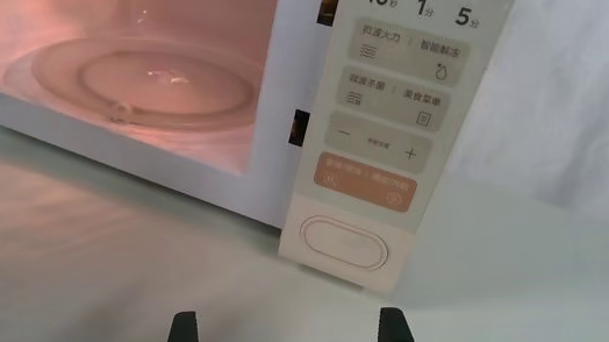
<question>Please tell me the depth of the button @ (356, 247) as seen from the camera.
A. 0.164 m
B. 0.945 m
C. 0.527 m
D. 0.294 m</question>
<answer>D</answer>
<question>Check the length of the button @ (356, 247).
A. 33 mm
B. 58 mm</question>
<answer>B</answer>
